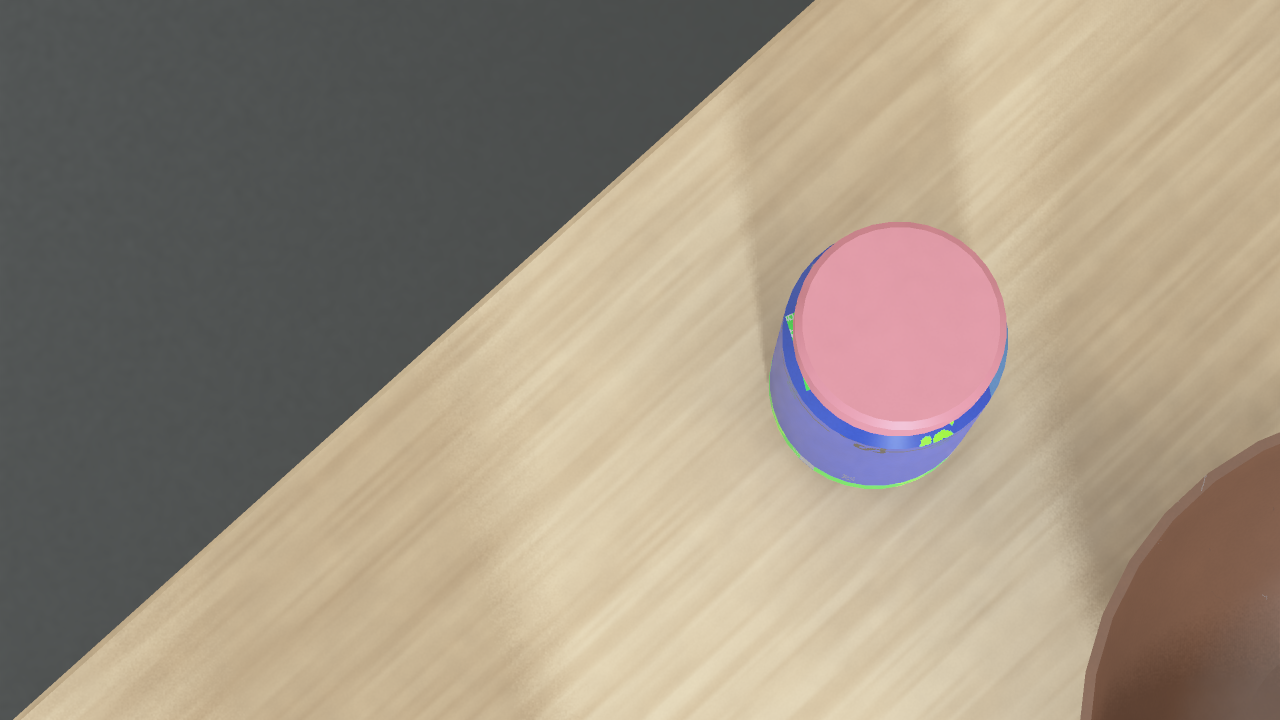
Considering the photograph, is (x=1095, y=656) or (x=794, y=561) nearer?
(x=1095, y=656)

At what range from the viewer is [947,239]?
87.8 centimetres

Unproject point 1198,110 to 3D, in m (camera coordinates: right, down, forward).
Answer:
(0.172, -0.077, 0.996)

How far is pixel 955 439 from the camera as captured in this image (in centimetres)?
91.1

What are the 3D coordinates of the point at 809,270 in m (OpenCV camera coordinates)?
(0.047, -0.025, 0.895)

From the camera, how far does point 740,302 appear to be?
984mm

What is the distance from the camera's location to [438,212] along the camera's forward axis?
65.23 inches

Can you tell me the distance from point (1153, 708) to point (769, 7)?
79.2cm

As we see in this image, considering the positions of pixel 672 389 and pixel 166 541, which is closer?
pixel 672 389

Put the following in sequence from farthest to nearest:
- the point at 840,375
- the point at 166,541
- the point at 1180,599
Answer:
the point at 166,541 > the point at 1180,599 > the point at 840,375

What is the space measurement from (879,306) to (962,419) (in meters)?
0.041

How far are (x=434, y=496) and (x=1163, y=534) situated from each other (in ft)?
0.726

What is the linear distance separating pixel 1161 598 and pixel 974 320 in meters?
0.115

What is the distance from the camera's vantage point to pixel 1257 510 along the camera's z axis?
0.936 metres

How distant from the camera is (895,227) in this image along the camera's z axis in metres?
0.878

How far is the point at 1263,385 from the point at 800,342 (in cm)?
18.2

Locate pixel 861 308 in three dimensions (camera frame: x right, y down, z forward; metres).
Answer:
(0.060, -0.014, 0.874)

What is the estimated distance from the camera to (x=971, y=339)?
34.36 inches

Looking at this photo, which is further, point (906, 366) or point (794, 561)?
point (794, 561)

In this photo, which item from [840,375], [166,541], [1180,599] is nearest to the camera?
[840,375]

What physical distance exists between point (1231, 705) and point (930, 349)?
167 mm

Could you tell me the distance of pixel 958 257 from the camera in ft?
2.876

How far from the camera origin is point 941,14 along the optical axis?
1.000 meters
